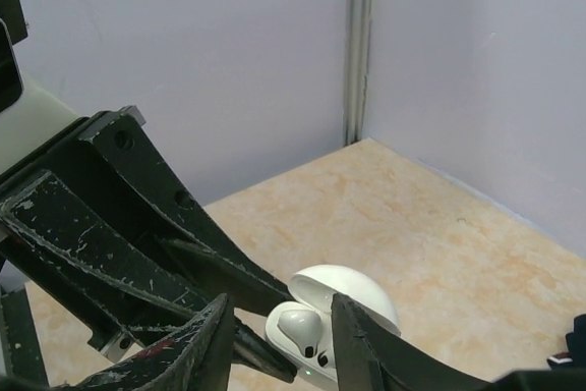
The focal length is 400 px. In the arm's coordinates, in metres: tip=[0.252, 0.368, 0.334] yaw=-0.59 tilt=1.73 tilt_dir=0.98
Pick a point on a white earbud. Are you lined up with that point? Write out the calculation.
White earbud: at (301, 326)
Going straight down, the gripper lands at: (286, 314)
Offset right in the image ~ 0.006 m
Offset up in the image ~ -0.006 m
Image right, in the arm's axes = (cos(yaw), sin(yaw)) = (cos(-0.59), sin(-0.59)) = (0.831, -0.556)
Image up, in the arm's axes = (-sin(yaw), cos(yaw)) = (0.556, 0.831)
Move = offset right * image right + offset up * image up = 0.006 * (0.831, -0.556) + (-0.006) * (0.556, 0.831) = (0.002, -0.008) m
New position = tip + move = (0.252, 0.368) + (0.002, -0.008) = (0.254, 0.360) m
Distance to move = sqrt(0.002**2 + (-0.008)**2) = 0.008 m
Lined up (within 0.02 m)? 0.008 < 0.02, so yes
